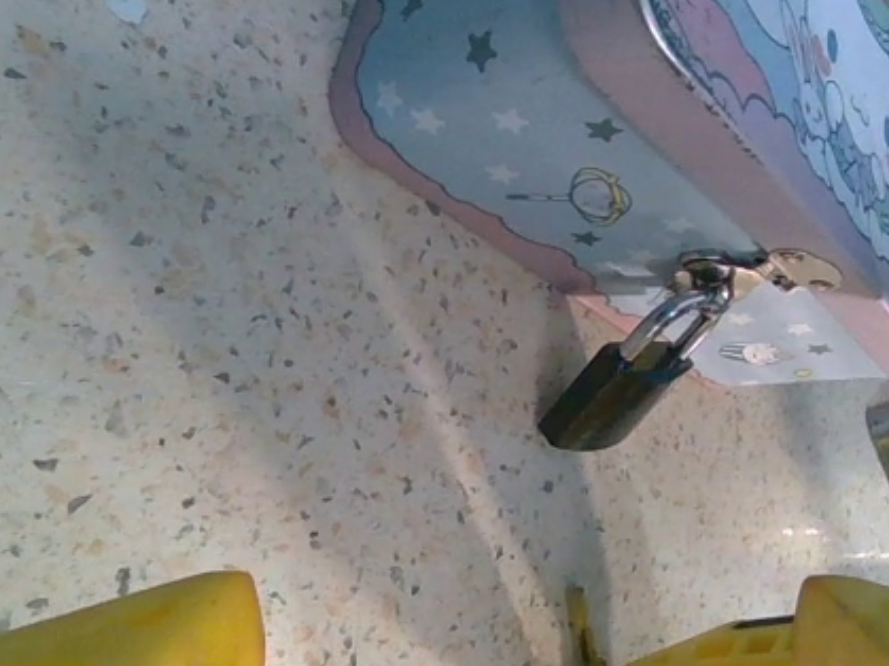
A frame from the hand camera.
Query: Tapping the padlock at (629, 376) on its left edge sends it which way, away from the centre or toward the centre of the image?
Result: Away from the centre
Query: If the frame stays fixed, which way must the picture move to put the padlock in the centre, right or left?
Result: Left
